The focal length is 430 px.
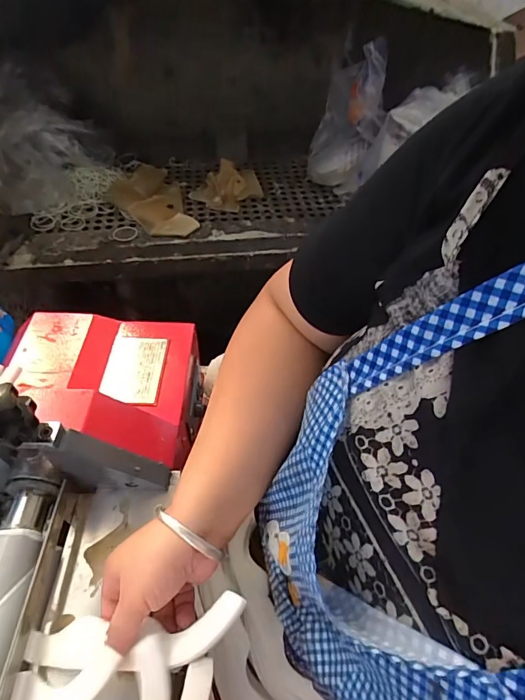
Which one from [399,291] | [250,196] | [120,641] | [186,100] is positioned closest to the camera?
[399,291]

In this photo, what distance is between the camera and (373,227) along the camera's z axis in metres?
0.296

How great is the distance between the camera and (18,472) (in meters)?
0.374

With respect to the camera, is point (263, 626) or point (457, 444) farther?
point (263, 626)

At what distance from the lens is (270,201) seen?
37.21 inches

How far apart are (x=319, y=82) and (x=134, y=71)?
428 mm

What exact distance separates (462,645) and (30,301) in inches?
55.97

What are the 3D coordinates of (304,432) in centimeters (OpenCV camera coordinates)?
(2.9, 5.6, 28.8)

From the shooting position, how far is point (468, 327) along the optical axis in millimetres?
204

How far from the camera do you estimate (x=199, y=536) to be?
306 millimetres

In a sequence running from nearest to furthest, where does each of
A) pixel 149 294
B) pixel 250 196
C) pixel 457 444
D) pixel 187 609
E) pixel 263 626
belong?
pixel 457 444
pixel 187 609
pixel 263 626
pixel 250 196
pixel 149 294

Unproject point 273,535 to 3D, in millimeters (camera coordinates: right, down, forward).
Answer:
(8, 142, 326)

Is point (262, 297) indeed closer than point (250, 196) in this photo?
Yes

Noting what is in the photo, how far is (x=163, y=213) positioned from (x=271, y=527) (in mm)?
708

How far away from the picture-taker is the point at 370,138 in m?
0.858

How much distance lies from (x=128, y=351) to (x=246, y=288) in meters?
0.975

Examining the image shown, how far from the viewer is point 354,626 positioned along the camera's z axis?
237mm

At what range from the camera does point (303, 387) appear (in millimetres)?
363

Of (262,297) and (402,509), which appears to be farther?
(262,297)

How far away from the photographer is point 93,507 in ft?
1.332

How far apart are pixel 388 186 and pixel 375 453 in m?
0.170

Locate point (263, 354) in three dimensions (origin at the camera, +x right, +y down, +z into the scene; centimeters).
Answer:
(0.1, 0.4, 36.3)

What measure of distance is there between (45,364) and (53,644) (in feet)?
0.930
